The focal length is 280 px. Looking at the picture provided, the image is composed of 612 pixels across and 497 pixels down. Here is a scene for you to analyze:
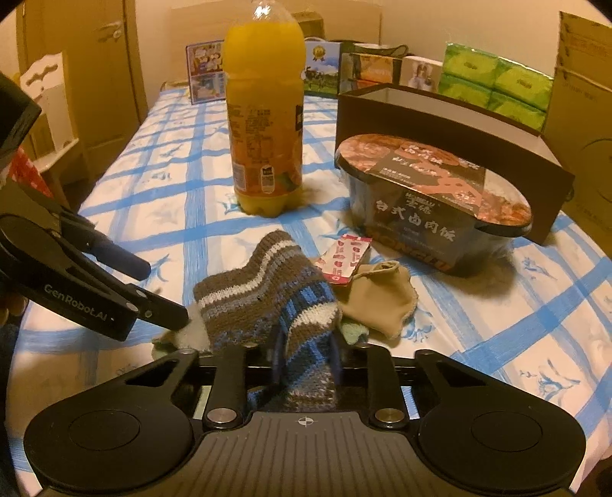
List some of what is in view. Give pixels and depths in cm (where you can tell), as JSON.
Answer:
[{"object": "sealed instant rice bowl", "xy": [432, 199], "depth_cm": 21.3}, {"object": "open dark box", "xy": [459, 122]}, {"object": "beige sock", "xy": [383, 302], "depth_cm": 21.1}, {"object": "pale grey-green sock", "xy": [172, 338], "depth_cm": 18.4}, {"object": "orange juice bottle", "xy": [264, 115], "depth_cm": 25.7}, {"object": "pink sachet", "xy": [346, 260], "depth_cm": 22.7}]

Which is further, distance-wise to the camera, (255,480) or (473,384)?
(473,384)

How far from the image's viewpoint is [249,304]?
16.9cm

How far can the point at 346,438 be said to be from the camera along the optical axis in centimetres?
5.1

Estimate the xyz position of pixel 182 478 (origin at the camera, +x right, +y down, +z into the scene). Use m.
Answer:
(-0.021, 0.038, 0.036)

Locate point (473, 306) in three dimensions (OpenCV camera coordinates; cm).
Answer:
(15.9, 4.0, 23.4)

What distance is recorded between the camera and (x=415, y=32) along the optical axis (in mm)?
1153

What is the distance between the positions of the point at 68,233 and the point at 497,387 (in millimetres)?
244

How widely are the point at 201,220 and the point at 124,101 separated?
66.66 inches

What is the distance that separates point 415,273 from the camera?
26.4cm

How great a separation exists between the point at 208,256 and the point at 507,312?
306mm

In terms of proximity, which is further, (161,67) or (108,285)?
(161,67)

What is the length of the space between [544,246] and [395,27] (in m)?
1.776

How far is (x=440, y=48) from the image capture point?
41.28 inches

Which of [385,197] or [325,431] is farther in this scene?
[385,197]

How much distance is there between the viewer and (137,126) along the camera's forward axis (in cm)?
145.1

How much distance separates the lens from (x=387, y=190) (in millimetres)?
236

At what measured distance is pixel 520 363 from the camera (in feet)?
0.609
